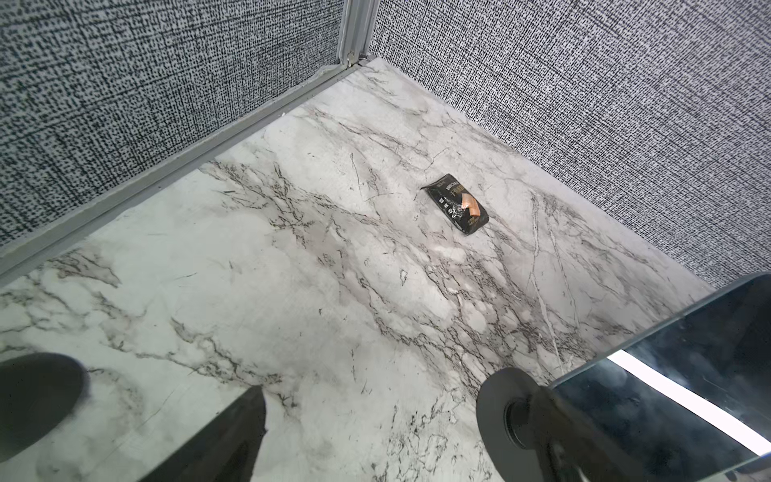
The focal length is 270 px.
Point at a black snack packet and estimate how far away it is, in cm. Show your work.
Position in the image: (448, 193)
Edge pixels: (437, 181), (479, 227)
Apparent span = sqrt((479 - 437)^2 + (227 - 181)^2) = 62 px
True span ≈ 7.0 cm
Distance = focal length * true span / apparent span = 270 * 7.0 / 62 = 30.5 cm
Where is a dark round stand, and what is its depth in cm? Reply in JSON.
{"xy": [507, 390], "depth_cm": 23.6}
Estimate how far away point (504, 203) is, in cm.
37.7
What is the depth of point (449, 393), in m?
0.22
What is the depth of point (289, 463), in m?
0.16
